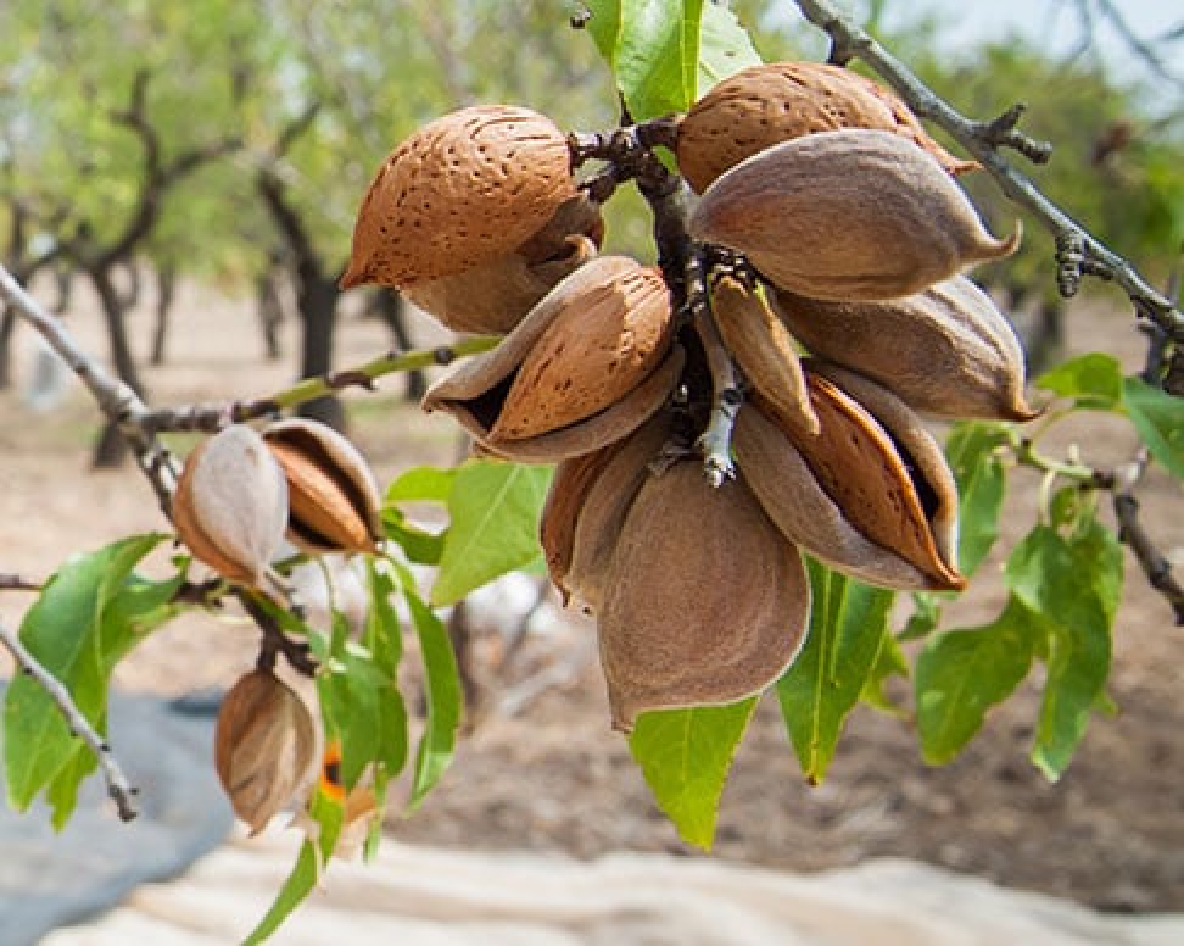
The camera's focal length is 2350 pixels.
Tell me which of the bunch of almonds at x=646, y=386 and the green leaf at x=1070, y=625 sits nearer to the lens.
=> The bunch of almonds
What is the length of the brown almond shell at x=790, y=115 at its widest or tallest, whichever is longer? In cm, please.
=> 3.8cm
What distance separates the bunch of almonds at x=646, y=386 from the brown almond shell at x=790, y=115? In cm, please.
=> 3.9cm
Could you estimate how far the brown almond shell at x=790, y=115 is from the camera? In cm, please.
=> 29.6cm
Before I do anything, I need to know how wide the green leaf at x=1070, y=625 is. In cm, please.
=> 2.1cm
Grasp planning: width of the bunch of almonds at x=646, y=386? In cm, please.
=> 8.8cm
